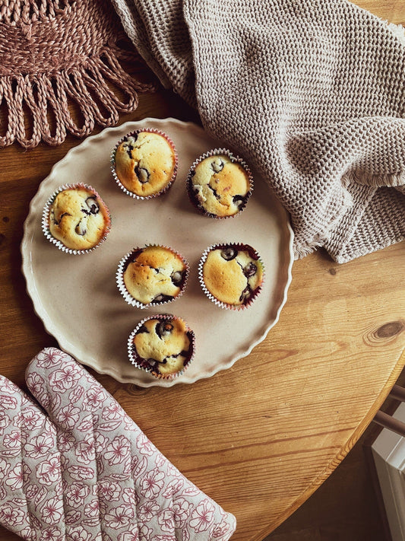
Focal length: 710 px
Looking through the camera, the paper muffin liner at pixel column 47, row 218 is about 70 centimetres away.
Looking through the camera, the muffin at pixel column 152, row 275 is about 69 centimetres away.
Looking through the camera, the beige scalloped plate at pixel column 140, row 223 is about 72 centimetres away.
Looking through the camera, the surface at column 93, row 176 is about 72 centimetres away.
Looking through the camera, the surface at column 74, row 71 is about 73 centimetres away.
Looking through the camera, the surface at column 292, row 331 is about 73 centimetres away.
